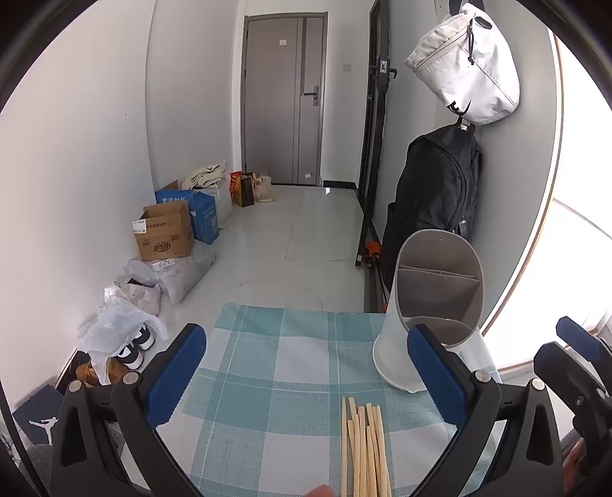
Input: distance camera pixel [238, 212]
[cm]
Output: 177.1 cm
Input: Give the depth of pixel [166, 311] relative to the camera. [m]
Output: 0.878 m
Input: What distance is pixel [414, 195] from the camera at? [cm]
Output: 49.9 cm
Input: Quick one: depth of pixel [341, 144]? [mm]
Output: 2176 mm
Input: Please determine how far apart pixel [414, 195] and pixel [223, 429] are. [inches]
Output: 22.6 in
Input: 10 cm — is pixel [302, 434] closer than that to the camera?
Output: no
